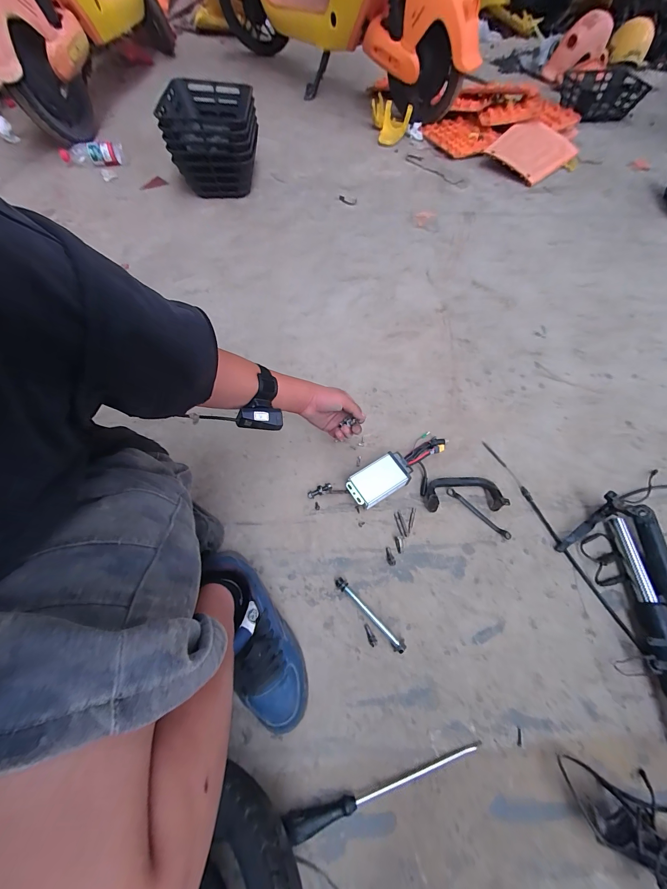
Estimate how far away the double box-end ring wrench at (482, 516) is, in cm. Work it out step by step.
Opposite edges: (447, 489), (510, 539)
Real span parallel to the image plane ≈ 15.8 cm
Span in the image = √((510 − 447)² + (539 − 489)²) = 80 px
Focal length ≈ 320 px
Depth = focal length × real span ÷ span in the image = 320 × 15.8 ÷ 80 = 63.2 cm
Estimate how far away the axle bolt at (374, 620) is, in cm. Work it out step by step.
Opposite edges: (336, 578), (403, 652)
Real span parallel to the image plane ≈ 16.8 cm
Span in the image = √((403 − 336)² + (652 − 578)²) = 100 px
Depth = focal length × real span ÷ span in the image = 320 × 16.8 ÷ 100 = 53.8 cm
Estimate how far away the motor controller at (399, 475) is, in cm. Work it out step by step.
Opposite edges: (352, 499), (443, 438)
Real span parallel to the image plane ≈ 22.1 cm
Span in the image = √((443 − 352)² + (499 − 438)²) = 110 px
Depth = focal length × real span ÷ span in the image = 320 × 22.1 ÷ 110 = 64.3 cm
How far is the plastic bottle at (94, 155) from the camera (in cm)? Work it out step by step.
Opposite edges: (58, 151), (123, 154)
Real span parallel to the image plane ≈ 22.9 cm
Span in the image = √((123 − 58)² + (154 − 151)²) = 65 px
Depth = focal length × real span ÷ span in the image = 320 × 22.9 ÷ 65 = 112.7 cm
